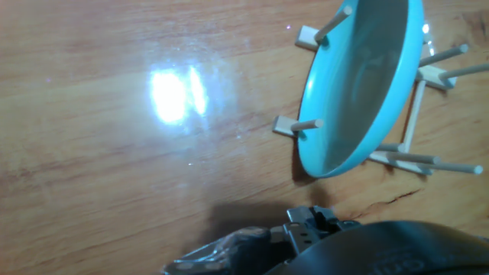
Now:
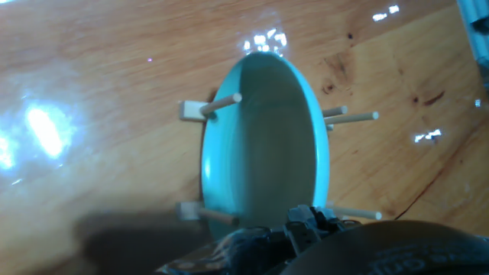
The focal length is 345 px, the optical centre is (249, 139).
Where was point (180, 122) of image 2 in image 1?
[295, 48]
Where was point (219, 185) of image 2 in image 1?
[317, 109]
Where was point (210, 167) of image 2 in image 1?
[312, 92]
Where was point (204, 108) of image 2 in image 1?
[318, 33]
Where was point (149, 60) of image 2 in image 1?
out of view
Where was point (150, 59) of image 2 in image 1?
out of view
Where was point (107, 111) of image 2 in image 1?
[236, 25]
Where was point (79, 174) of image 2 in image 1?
[204, 71]
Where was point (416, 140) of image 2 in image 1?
out of view
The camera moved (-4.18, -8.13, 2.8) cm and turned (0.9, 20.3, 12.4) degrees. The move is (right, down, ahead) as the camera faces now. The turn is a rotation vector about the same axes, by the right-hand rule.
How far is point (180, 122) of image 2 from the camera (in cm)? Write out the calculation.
In image 1: (295, 48)
Lens distortion: small
With the camera's turn undone = (295, 48) rotated by (-0.9, -20.3, -12.4) degrees = (151, 57)
Parallax in y = 57 - 122 = -65 px
Pixels from centre = 57 - 139 = -82 px
Depth = (focal length · move down - pixels from centre · move ahead) / parallax = (345 · (-8.13) - (-82) · 2.8) / (-65) = (-2804.85 - (-229.6)) / (-65) = -2575.25 / (-65) = 39.6 cm
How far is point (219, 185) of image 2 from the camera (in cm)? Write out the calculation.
In image 1: (317, 109)
Lens distortion: small
With the camera's turn undone = (317, 109) rotated by (-0.9, -20.3, -12.4) degrees = (187, 114)
Parallax in y = 114 - 185 = -71 px
Pixels from centre = 114 - 139 = -25 px
Depth = (focal length · move down - pixels from centre · move ahead) / parallax = (345 · (-8.13) - (-25) · 2.8) / (-71) = (-2804.85 - (-70)) / (-71) = -2734.85 / (-71) = 38.5 cm
